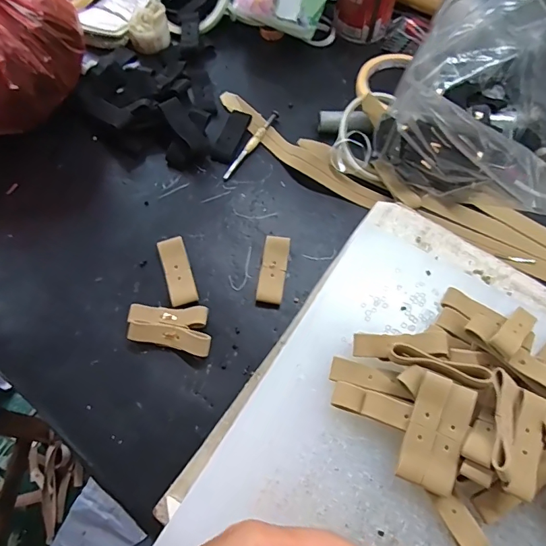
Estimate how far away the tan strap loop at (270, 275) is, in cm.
36.9
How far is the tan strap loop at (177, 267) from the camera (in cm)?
36.3
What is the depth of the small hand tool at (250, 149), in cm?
42.9
